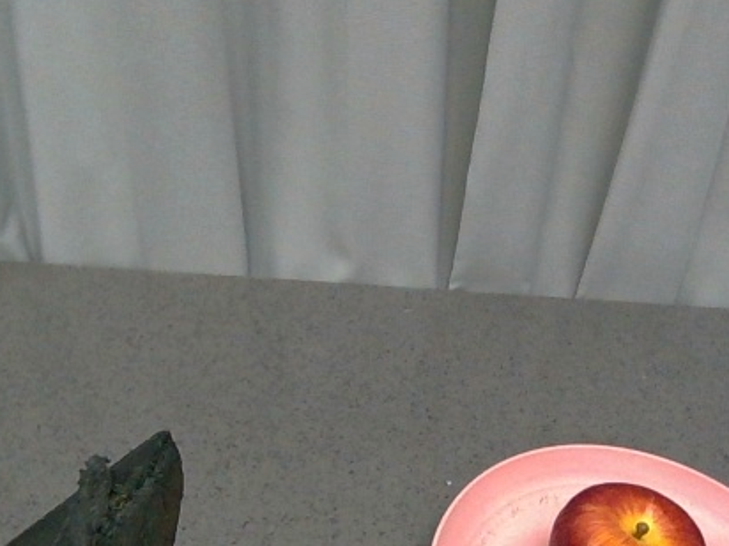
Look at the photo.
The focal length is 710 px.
<question>Tell me: the point at [595, 419] or the point at [66, 232], which is nearer the camera?
A: the point at [66, 232]
B: the point at [595, 419]</question>
<answer>B: the point at [595, 419]</answer>
<question>The point at [98, 373]: less than 300 mm from camera?
A: Yes
B: No</question>
<answer>B: No</answer>
<question>Now determine: the point at [448, 421] or the point at [34, 53], which is farther from the camera?
A: the point at [448, 421]
B: the point at [34, 53]</question>
<answer>B: the point at [34, 53]</answer>
<question>What depth would a depth sensor at the camera report for the point at [144, 59]?
A: 614 mm
B: 308 mm</question>
<answer>A: 614 mm</answer>
